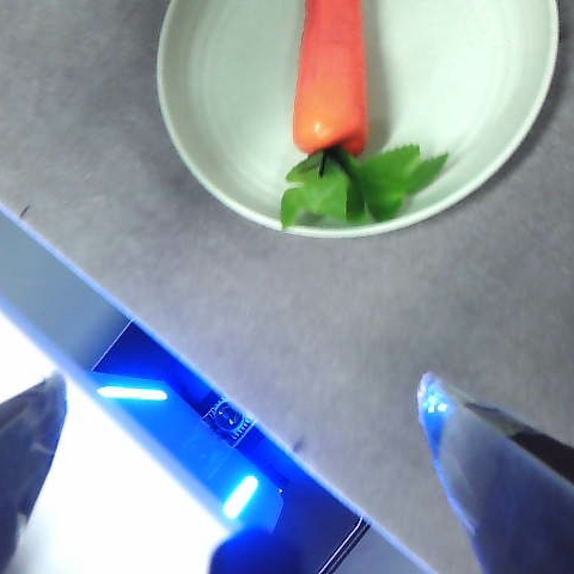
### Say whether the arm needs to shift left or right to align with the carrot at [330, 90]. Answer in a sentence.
With respect to the fingers, the carrot at [330, 90] is located on the right.

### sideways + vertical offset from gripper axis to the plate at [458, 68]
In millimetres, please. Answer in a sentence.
The sideways and vertical offset from the gripper's axis to the plate at [458, 68] is 110 millimetres right and 76 millimetres up.

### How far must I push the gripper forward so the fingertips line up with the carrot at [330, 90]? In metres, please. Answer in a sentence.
Along the tool axis, the carrot at [330, 90] sits beyond the tool tip by 0.161 metres.

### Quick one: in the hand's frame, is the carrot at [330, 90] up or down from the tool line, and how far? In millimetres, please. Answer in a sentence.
The up/down move of the end effector in its own frame that lines it up with the carrot at [330, 90] is 66 millimetres up.

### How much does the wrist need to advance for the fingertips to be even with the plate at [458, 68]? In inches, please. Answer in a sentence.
The gripper's remaining advance to be level with the plate at [458, 68] is 7.3 inches.

